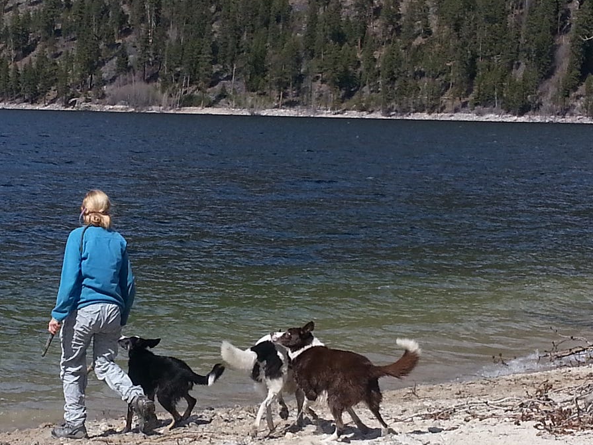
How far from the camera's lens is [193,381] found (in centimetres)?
994

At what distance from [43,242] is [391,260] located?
937cm

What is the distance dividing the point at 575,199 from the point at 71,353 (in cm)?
3491

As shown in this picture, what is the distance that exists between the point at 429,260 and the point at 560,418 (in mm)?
15008

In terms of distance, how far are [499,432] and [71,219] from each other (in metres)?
23.9

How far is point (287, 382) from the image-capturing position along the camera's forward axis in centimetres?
935

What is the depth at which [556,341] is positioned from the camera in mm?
15493

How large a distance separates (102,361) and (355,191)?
34.3 meters

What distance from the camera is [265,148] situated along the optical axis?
246 feet

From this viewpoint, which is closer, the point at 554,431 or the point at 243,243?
the point at 554,431

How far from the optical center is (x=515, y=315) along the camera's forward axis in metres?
17.4

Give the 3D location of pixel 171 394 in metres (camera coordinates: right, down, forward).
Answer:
(-1.32, 1.82, 9.90)

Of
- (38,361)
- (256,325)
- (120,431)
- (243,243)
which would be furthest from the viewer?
(243,243)

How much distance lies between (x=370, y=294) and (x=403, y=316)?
216 centimetres

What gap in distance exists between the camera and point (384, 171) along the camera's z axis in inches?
2195

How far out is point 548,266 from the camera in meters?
23.1

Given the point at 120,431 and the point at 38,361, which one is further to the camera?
the point at 38,361

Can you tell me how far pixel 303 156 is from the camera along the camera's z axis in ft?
220

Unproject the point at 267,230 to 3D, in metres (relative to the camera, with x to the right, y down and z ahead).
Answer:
(-0.90, 0.25, 29.23)

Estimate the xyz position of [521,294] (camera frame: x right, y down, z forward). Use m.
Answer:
(4.53, 1.45, 19.48)

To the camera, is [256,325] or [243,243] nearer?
[256,325]

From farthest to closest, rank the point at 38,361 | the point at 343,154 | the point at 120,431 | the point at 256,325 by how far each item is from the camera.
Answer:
the point at 343,154 → the point at 256,325 → the point at 38,361 → the point at 120,431

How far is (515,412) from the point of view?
9.60m
